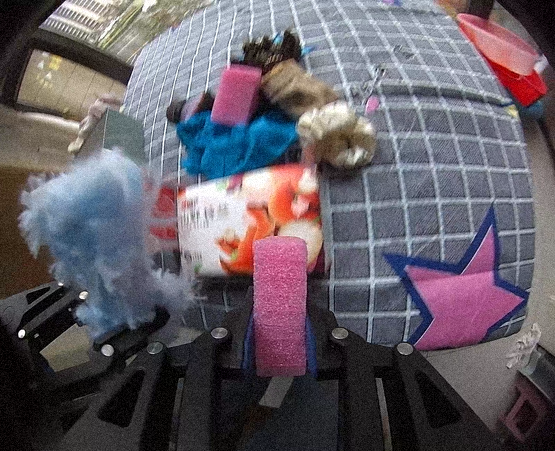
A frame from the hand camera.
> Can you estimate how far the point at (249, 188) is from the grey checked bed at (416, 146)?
18.3 cm
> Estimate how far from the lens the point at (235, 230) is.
17.7 cm
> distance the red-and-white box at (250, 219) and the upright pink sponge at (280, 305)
9.7 cm
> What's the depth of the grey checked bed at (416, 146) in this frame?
18.3 cm
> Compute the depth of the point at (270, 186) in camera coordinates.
16.9 cm
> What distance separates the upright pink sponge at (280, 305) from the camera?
9.0 cm
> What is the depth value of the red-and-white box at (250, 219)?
17.3 cm
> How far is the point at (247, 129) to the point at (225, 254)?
12.3 cm
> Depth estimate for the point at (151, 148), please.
30.8 cm
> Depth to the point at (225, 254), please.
18.2 cm
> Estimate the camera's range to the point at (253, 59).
21.4 cm
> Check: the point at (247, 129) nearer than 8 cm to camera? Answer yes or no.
No
